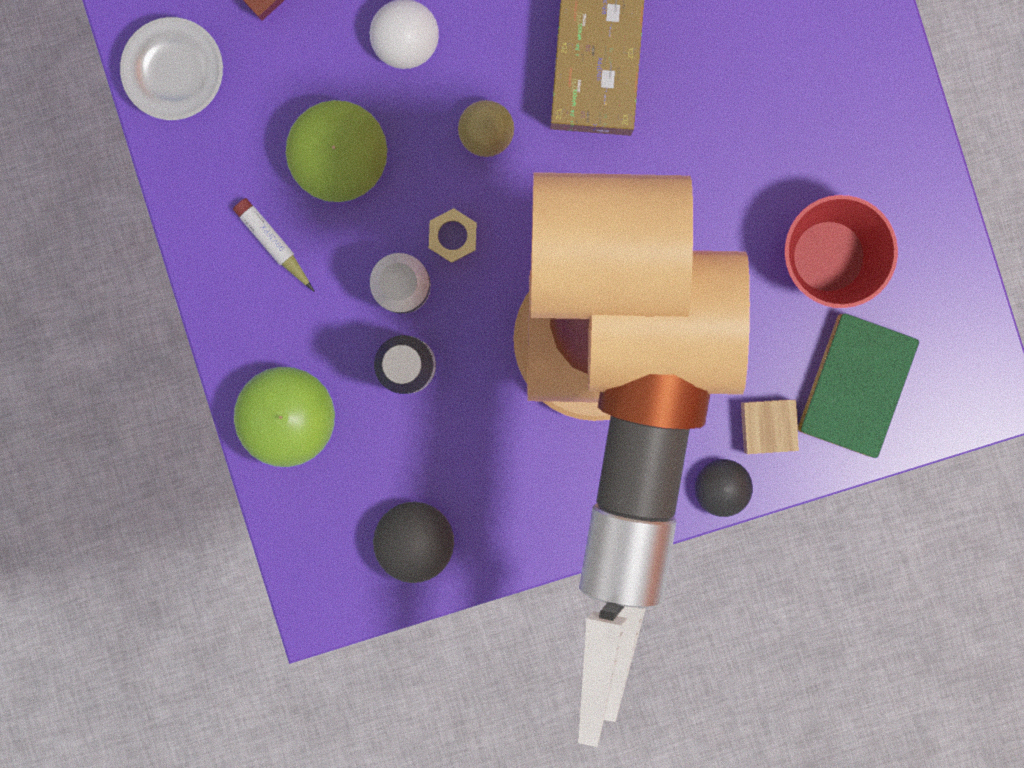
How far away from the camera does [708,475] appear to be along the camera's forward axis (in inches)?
108.43

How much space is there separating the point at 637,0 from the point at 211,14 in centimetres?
35.8

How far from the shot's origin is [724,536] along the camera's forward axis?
3.739 metres

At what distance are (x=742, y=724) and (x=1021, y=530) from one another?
377 mm

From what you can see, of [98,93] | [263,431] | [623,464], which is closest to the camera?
[623,464]

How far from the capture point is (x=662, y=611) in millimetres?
3739

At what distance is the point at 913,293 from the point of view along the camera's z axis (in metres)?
2.795

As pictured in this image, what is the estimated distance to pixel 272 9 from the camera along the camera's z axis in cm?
278.3

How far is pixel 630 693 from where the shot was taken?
3.739m

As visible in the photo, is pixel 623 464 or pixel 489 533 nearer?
pixel 623 464

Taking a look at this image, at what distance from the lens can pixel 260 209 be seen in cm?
279.5

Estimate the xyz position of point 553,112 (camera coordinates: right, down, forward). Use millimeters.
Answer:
(34, -220, 2724)

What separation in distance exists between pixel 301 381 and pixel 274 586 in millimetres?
183

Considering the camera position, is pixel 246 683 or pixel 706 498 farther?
pixel 246 683

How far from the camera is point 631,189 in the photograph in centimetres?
234.8

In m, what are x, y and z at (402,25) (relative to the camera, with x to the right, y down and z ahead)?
(-0.089, -0.291, 2.738)

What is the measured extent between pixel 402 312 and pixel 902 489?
3.732 ft
